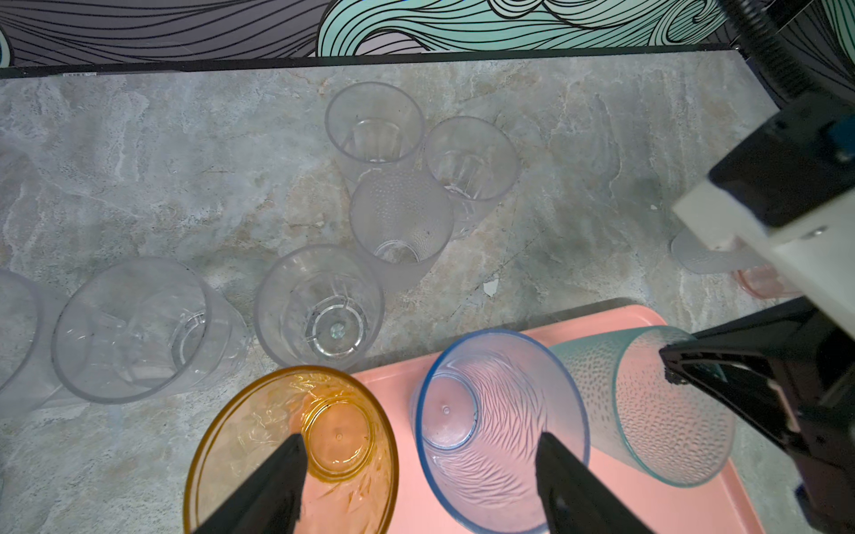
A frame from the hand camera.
**Sideways, where's the salmon-pink tray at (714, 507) compared to the fingertips, in cm? Roughly is fine.**
right by 26

**What is the forward (approach-axis) distance from the jaw tips to the salmon-pink tray, in cm? Roughly is fine. Just the number.**
9

